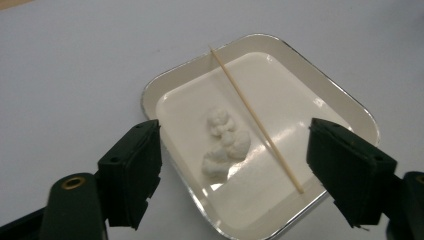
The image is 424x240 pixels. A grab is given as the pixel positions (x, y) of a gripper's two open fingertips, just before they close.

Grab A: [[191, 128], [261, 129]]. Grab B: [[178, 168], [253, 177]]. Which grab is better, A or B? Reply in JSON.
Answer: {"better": "A", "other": "blocked"}

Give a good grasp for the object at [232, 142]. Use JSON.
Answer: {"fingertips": [[190, 116], [268, 157]]}

